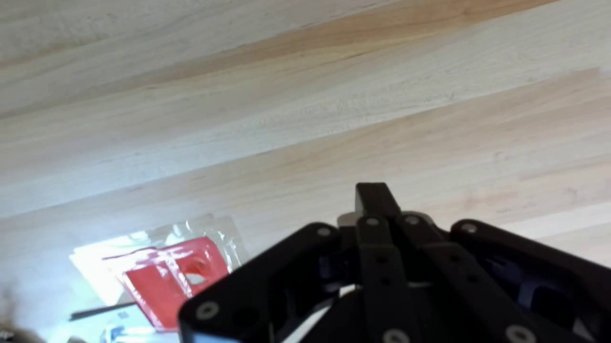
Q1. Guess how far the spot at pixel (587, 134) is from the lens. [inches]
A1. 13.2 in.

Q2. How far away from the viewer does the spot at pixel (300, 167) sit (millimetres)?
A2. 341 mm.

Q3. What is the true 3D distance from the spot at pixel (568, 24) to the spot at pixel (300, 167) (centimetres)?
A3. 25.4 cm.

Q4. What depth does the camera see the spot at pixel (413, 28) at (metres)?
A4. 0.284 m.

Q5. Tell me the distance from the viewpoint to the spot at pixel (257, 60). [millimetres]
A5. 288 mm.

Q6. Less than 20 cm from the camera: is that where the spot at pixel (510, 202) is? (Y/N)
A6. N.

